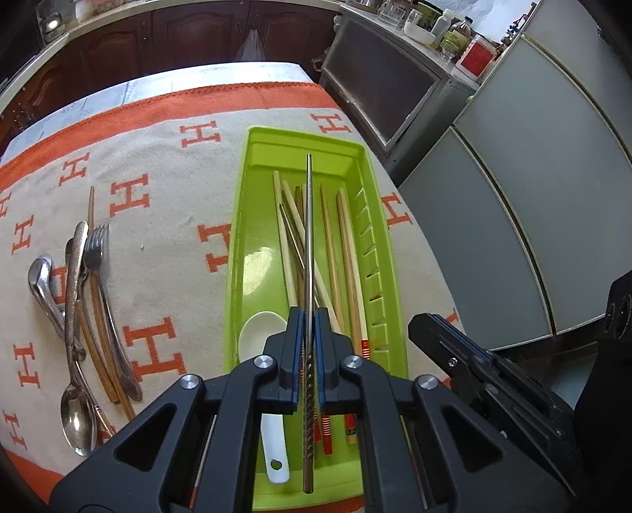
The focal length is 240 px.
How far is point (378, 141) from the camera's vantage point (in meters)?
0.685

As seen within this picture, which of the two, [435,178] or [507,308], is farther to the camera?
[435,178]

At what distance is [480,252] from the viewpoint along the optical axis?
47.2cm

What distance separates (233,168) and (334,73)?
0.869 meters

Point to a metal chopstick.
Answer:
(309, 221)

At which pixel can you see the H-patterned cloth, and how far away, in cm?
(169, 189), 20.2 cm

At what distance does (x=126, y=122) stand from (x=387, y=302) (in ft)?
1.220

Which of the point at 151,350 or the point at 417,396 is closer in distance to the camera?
the point at 417,396

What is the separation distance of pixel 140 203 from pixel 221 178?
86 millimetres

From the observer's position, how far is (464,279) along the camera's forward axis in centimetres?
52.5

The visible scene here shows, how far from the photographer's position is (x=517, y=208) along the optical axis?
37.0 centimetres

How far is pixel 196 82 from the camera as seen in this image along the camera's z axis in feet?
0.956

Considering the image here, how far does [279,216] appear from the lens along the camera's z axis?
0.212 metres

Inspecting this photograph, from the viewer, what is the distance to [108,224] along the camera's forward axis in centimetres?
17.0

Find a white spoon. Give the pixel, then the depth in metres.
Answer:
(261,331), 0.165 metres

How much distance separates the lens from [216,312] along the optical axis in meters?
0.171

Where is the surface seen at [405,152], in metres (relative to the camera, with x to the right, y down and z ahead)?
(0.286, -0.284, 0.644)

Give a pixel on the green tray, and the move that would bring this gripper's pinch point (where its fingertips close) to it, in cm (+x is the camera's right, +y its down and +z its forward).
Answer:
(237,236), offset (-4.9, -4.2, 2.9)

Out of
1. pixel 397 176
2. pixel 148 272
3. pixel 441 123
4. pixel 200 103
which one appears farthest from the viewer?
pixel 397 176

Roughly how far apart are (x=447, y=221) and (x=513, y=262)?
214 millimetres

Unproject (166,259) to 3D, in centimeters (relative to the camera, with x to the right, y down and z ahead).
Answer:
(-11.8, 1.0, 17.6)
